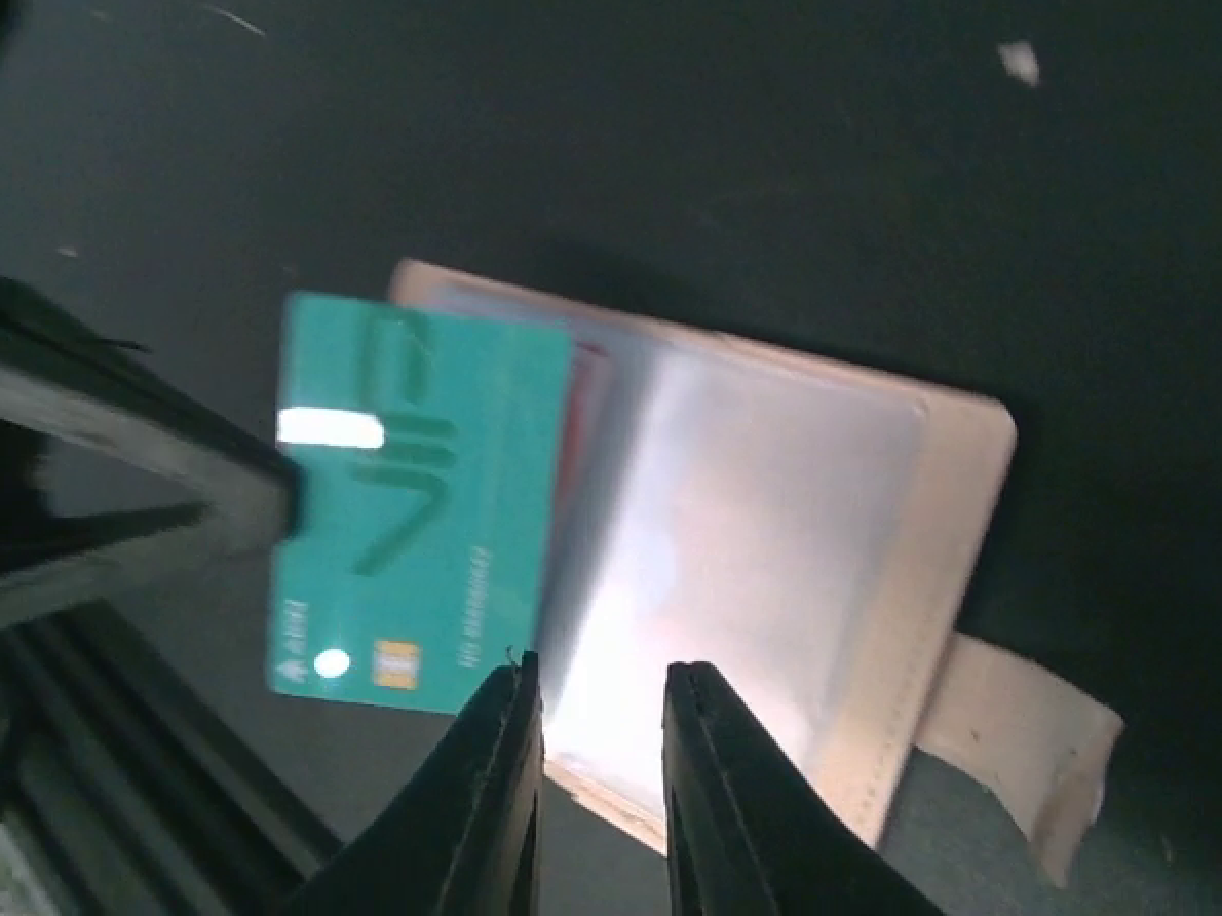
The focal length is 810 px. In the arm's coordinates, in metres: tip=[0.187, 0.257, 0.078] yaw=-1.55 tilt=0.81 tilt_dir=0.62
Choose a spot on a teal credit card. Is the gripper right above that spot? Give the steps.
Teal credit card: pixel (415, 417)
Where the gripper would land: (786, 657)
Error right in the picture: about -0.057 m
Error up in the picture: about 0.046 m
Picture right, in the arm's axes = (cos(yaw), sin(yaw)) = (cos(-1.55), sin(-1.55)) = (0.021, -1.000)
Picture up, in the arm's axes = (-sin(yaw), cos(yaw)) = (1.000, 0.021)
Move = error right * picture right + error up * picture up = -0.057 * (0.021, -1.000) + 0.046 * (1.000, 0.021) = (0.045, 0.058) m
New position = tip + move = (0.187, 0.257) + (0.045, 0.058) = (0.232, 0.315) m
Length of the move = sqrt(0.045^2 + 0.058^2) = 0.073 m
Lined up (within 0.02 m)? 0.073 >= 0.02, so no
